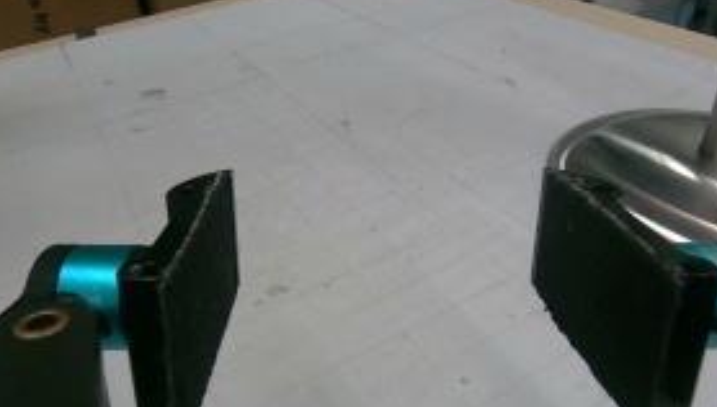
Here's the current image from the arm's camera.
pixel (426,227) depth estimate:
26.3 cm
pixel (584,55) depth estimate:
41.0 cm
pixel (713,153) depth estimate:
26.6 cm
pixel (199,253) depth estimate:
8.2 cm
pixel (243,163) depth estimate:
31.9 cm
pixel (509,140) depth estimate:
32.3 cm
